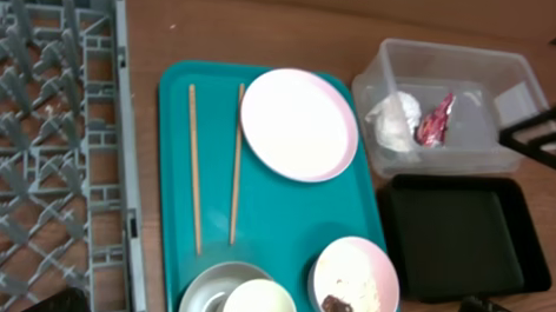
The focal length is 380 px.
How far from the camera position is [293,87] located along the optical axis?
602 millimetres

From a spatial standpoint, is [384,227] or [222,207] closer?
[222,207]

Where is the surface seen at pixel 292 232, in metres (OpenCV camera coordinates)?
(0.020, 0.104, 0.516)

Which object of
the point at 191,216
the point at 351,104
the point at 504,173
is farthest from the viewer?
the point at 504,173

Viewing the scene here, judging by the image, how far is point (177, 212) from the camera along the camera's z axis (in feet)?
1.552

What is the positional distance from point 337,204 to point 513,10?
0.604 metres

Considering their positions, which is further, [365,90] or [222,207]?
[365,90]

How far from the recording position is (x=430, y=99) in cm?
70.9

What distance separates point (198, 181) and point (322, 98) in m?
0.244

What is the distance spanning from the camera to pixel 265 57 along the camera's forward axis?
0.629 meters

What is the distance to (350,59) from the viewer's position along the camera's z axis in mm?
694

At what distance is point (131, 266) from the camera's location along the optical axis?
13.64 inches

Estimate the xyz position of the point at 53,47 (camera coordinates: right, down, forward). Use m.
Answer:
(-0.277, -0.134, 0.473)

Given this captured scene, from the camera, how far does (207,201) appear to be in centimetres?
49.3

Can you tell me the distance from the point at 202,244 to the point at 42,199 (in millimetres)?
186

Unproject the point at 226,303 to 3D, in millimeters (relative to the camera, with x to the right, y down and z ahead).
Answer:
(-50, 143, 364)

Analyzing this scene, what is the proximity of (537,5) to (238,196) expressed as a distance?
753mm

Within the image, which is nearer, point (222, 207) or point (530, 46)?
point (222, 207)

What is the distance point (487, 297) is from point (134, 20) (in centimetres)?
67.4

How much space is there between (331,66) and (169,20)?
276 mm

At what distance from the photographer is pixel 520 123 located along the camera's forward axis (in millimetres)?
360

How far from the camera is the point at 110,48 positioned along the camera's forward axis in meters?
0.520

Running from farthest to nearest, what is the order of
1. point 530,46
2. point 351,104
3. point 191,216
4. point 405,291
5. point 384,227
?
point 530,46, point 351,104, point 384,227, point 405,291, point 191,216
